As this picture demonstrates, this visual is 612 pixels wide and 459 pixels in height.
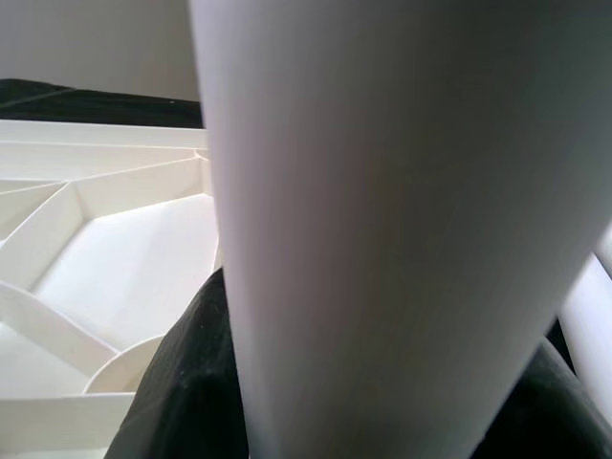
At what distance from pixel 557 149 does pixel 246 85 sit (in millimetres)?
34

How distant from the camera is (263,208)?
4.8 cm

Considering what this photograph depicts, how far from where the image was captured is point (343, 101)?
39 mm

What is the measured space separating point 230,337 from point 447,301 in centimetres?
3.3

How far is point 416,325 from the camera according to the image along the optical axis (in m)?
0.051

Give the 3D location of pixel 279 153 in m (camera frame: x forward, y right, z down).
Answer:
(0.043, -0.003, -0.008)

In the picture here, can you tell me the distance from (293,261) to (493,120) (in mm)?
28

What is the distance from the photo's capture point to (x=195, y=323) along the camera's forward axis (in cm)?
6.4

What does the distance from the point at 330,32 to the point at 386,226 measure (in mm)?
21

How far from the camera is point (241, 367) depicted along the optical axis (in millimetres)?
58

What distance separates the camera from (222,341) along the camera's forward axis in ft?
0.198

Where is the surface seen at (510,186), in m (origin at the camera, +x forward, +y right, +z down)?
(0.043, 0.023, -0.004)

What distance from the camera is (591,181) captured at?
44mm

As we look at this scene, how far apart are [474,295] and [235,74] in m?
0.040

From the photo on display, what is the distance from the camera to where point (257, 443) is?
61 millimetres

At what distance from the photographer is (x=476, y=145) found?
0.131 feet

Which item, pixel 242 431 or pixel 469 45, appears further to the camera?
pixel 242 431

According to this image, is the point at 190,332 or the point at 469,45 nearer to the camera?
the point at 469,45

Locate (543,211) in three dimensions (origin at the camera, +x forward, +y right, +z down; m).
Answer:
(0.045, 0.028, -0.002)
